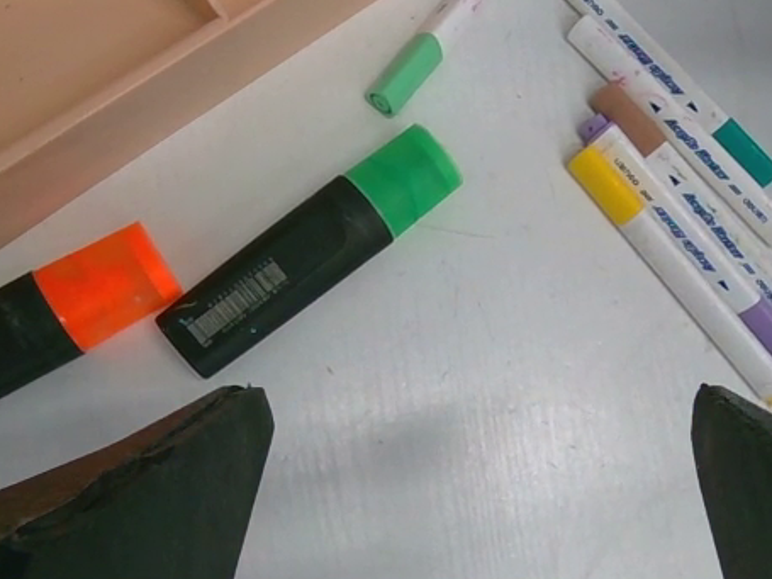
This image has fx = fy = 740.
> A scanner reads this picture one horizontal line at a time, beginning with the bottom line. Which of the orange cap at pixel (111, 284) or the green cap at pixel (406, 177) does it reach first?
the orange cap
> Wedging a spacer between the orange cap at pixel (111, 284) and the green cap at pixel (406, 177), should it be placed just right or left of the green cap at pixel (406, 177) in the image?
left
> Turning the image 90 degrees clockwise, in which half would the orange cap at pixel (111, 284) land, top or bottom?
top
> Reading the picture downward from its upper edge, which comes last, the green cap at pixel (406, 177) or the orange cap at pixel (111, 284)?
the orange cap
